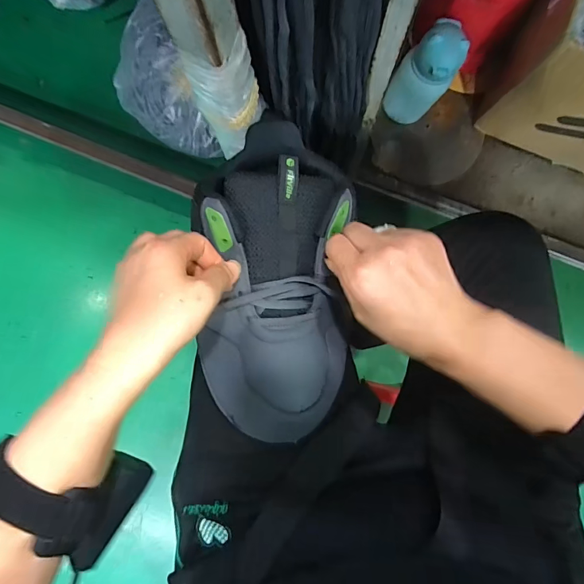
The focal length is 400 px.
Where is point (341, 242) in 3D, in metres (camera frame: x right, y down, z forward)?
(0.036, -0.036, 0.292)

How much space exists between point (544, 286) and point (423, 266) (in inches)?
9.99

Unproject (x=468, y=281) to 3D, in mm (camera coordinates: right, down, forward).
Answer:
(197, -12, 446)

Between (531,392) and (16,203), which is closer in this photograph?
(531,392)

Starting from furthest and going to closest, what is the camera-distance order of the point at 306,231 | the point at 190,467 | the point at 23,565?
the point at 190,467, the point at 306,231, the point at 23,565

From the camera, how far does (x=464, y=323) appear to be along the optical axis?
265 millimetres

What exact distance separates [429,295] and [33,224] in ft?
2.91

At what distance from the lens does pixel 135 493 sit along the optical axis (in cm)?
28.8

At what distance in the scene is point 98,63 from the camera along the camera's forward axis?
0.93m

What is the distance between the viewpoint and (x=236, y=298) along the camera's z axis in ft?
1.07

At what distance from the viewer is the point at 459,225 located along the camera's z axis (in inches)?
18.35

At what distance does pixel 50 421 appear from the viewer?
0.723 feet

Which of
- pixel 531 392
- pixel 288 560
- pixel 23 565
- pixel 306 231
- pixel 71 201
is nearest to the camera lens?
pixel 23 565

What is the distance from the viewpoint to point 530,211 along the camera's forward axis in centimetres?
73.4

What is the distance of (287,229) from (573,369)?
219mm

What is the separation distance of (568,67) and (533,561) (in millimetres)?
526

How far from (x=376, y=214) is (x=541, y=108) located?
35.2 cm

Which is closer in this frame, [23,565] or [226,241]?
[23,565]

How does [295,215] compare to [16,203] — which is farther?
[16,203]

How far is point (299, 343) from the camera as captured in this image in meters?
0.34

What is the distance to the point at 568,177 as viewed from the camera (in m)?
0.71

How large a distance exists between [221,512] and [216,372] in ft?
0.39

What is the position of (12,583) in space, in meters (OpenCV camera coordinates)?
(-0.144, 0.151, 0.207)
